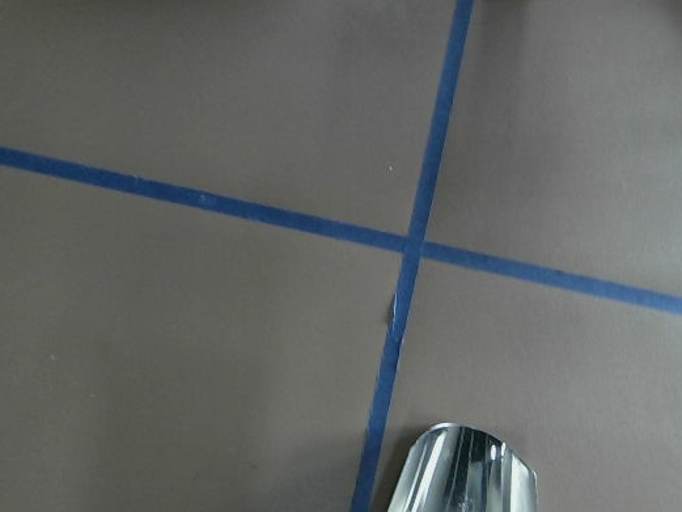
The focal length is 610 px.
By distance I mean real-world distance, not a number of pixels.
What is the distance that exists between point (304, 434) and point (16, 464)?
15.7 centimetres

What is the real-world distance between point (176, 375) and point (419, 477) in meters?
0.146

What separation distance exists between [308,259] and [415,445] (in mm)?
121

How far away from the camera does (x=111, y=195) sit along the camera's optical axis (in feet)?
1.132

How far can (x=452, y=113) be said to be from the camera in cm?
35.3

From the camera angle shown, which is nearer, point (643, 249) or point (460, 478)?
point (460, 478)

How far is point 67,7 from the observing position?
35.0cm

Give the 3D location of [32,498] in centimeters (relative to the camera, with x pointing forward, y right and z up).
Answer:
(33.6, -16.8, -13.2)

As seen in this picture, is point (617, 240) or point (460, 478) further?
point (617, 240)

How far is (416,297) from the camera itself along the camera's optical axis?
0.347 m

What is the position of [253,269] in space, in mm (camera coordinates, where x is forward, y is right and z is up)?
(345, -50, -7)

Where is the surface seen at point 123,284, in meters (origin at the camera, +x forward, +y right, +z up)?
(0.343, -0.121, -0.016)

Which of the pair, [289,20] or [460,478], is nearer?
[460,478]

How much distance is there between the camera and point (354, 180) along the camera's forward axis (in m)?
0.349

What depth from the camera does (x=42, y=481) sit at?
33.6cm

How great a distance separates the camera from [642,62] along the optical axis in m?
0.357

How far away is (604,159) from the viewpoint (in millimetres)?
354

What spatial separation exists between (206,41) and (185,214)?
3.95 inches

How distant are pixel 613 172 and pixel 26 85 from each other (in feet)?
1.119

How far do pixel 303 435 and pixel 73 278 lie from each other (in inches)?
6.08

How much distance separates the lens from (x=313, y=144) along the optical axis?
0.350 metres
